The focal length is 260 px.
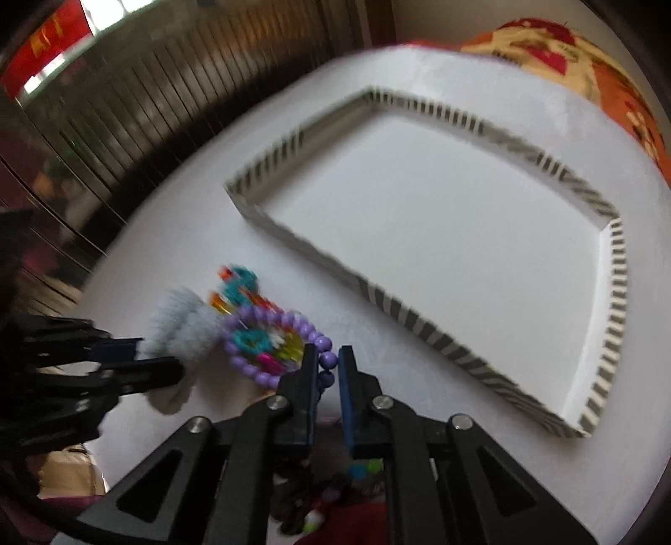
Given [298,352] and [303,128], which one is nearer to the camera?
[298,352]

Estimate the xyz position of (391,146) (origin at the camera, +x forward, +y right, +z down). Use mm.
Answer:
(238, 72, -149)

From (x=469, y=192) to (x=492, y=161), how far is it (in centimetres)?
6.7

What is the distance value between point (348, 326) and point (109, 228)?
0.468 metres

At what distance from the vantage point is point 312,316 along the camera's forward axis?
0.179m

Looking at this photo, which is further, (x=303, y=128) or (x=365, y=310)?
(x=303, y=128)

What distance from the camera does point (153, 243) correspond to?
25.2 centimetres

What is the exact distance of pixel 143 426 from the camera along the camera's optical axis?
16.4 centimetres

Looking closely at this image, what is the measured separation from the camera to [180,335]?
0.135 metres

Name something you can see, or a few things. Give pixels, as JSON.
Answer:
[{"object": "purple bead bracelet", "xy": [273, 347]}]

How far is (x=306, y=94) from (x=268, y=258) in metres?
0.313

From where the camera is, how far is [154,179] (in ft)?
1.215

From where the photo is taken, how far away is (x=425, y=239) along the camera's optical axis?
18.6 cm

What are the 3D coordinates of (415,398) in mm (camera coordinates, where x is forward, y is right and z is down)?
(143, 57, 70)

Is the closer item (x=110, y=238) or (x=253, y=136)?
(x=253, y=136)

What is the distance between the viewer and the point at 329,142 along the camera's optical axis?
0.829 feet

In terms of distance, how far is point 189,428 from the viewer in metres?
0.061

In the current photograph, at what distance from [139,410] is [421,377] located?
0.241 meters
